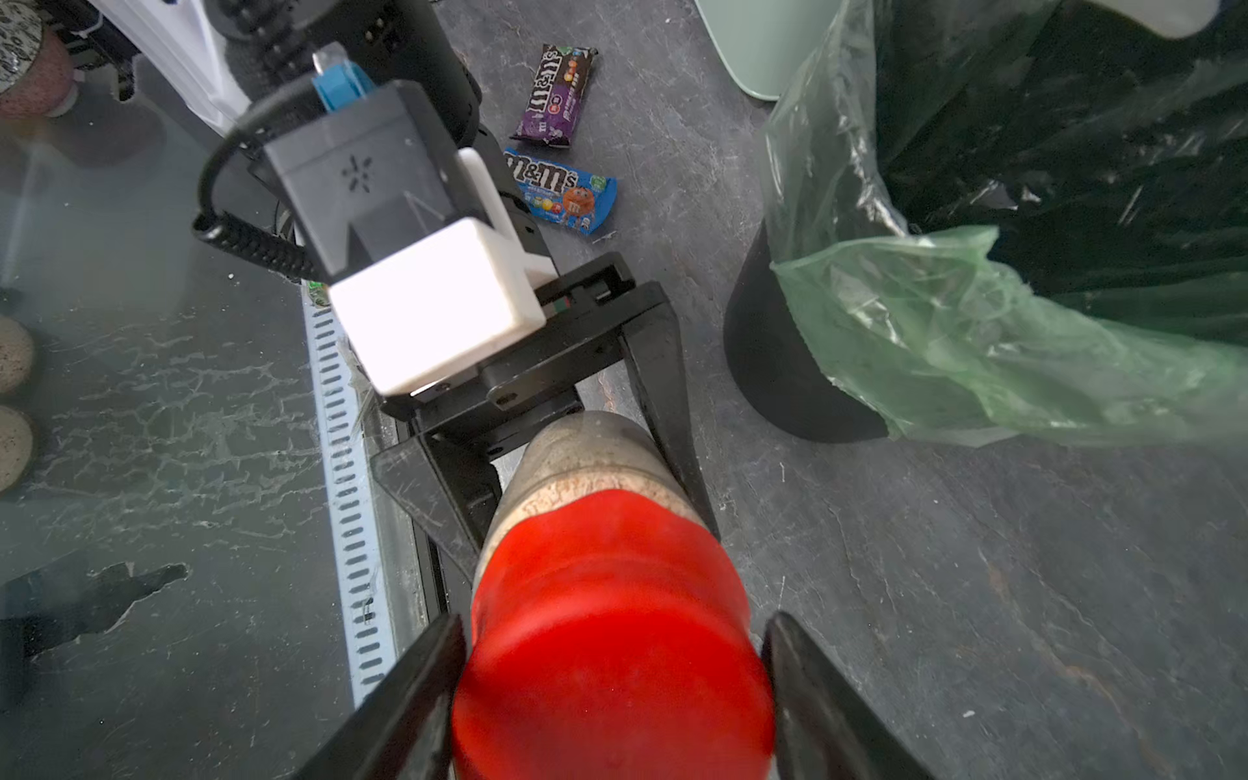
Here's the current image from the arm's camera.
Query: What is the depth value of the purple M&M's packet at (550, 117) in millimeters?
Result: About 435 millimeters
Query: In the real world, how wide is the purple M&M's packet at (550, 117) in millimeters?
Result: About 51 millimeters
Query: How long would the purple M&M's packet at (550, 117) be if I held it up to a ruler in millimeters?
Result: About 106 millimeters
